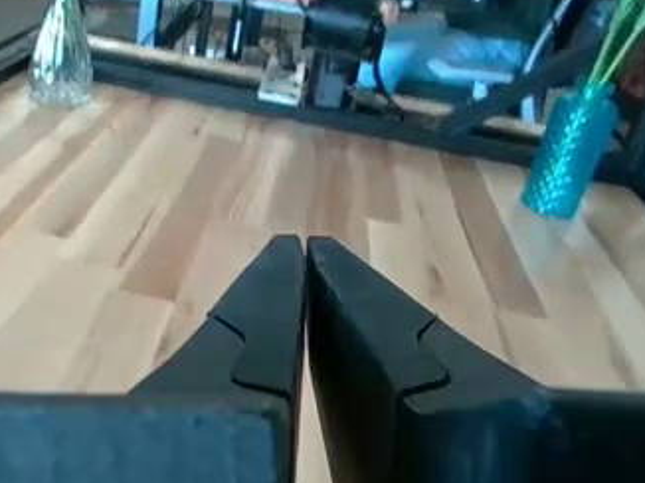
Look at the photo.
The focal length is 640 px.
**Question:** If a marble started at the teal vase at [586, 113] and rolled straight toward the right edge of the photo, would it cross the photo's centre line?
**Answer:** no

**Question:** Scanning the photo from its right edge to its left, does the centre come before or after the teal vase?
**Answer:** after

